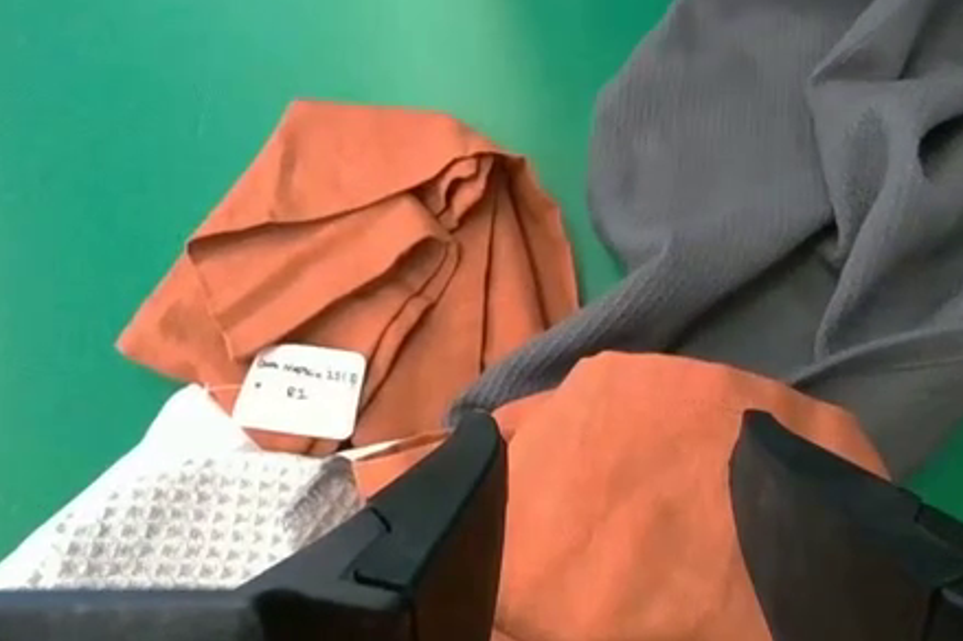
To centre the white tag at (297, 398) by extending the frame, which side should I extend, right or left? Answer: left
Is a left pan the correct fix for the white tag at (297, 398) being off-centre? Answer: yes
